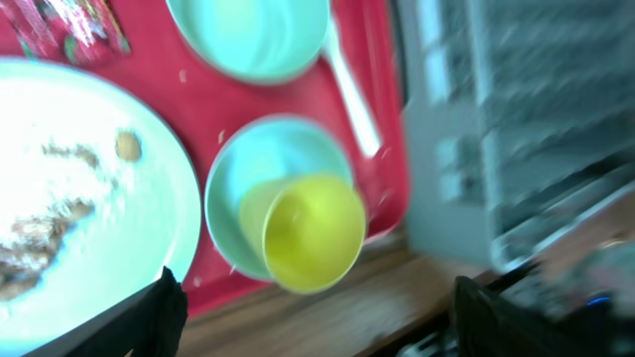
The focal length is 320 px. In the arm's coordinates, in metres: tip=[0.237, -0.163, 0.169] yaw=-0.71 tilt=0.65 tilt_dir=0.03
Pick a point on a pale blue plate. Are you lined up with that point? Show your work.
Pale blue plate: pixel (117, 251)
Going straight down, the gripper lands at: (215, 221)
Offset right in the image ≈ -0.059 m
Offset up in the image ≈ -0.022 m
Image right, in the arm's axes = (cos(yaw), sin(yaw)) = (cos(-0.71), sin(-0.71)) = (0.758, -0.652)
Image up, in the arm's axes = (-sin(yaw), cos(yaw)) = (0.652, 0.758)
Move = offset right × image right + offset up × image up = -0.059 × (0.758, -0.652) + (-0.022) × (0.652, 0.758) = (-0.059, 0.022) m
Target = tip + move = (0.237, -0.163) + (-0.059, 0.022) = (0.178, -0.141) m
Distance to move = √((-0.059)² + 0.022²) = 0.063 m
Lined up (within 0.02 m)? 0.063 ≥ 0.02, so no
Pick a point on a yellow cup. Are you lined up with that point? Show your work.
Yellow cup: pixel (320, 238)
Going straight down, the gripper lands at: (215, 221)
Offset right in the image ≈ 0.072 m
Offset up in the image ≈ -0.015 m
Image right, in the arm's axes = (cos(yaw), sin(yaw)) = (cos(-0.71), sin(-0.71)) = (0.758, -0.652)
Image up, in the arm's axes = (-sin(yaw), cos(yaw)) = (0.652, 0.758)
Move = offset right × image right + offset up × image up = 0.072 × (0.758, -0.652) + (-0.015) × (0.652, 0.758) = (0.045, -0.058) m
Target = tip + move = (0.237, -0.163) + (0.045, -0.058) = (0.282, -0.221) m
Distance to move = √(0.045² + (-0.058)²) = 0.073 m
Lined up (within 0.02 m)? 0.073 ≥ 0.02, so no
